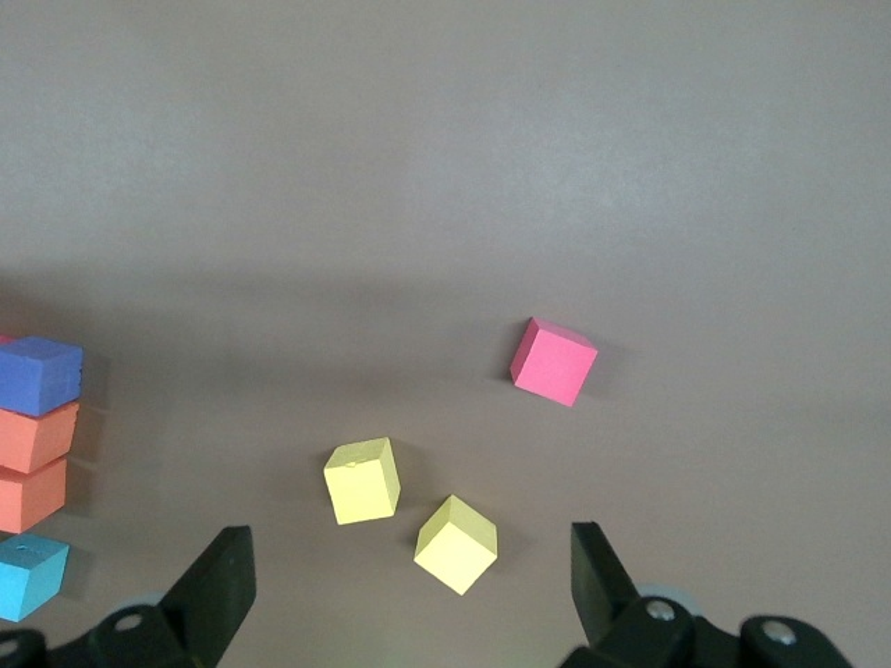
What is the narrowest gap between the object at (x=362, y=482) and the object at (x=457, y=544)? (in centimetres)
4.1
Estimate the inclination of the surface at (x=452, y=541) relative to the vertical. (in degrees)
84
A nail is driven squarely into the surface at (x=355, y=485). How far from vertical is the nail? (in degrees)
2
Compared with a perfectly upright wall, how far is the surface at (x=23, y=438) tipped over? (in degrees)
82
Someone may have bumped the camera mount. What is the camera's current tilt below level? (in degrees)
78
